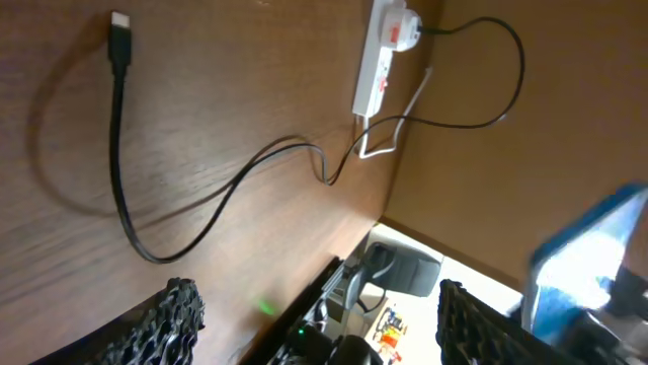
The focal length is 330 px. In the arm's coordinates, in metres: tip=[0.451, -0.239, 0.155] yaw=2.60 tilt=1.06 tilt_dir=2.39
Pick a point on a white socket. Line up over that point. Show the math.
White socket: pixel (380, 61)
Spot straight below the gripper: (32, 147)
Offset right in the picture ≈ 0.400 m
Offset up in the picture ≈ -0.054 m (measured parallel to the ground, though from here the point appears above the landing spot)
Picture right, in the arm's axes = (cos(yaw), sin(yaw)) = (cos(2.60), sin(2.60)) = (-0.857, 0.516)
Picture up, in the arm's axes = (-sin(yaw), cos(yaw)) = (-0.516, -0.857)
Move = offset right × picture right + offset up × picture up = 0.400 × (-0.857, 0.516) + (-0.054) × (-0.516, -0.857) = (-0.315, 0.253) m
Target = tip + move = (0.451, -0.239) + (-0.315, 0.253) = (0.136, 0.014) m
Length of the move = √((-0.315)² + 0.253²) = 0.404 m
Lined up before the move (within 0.02 m)? 0.404 ≥ 0.02, so no
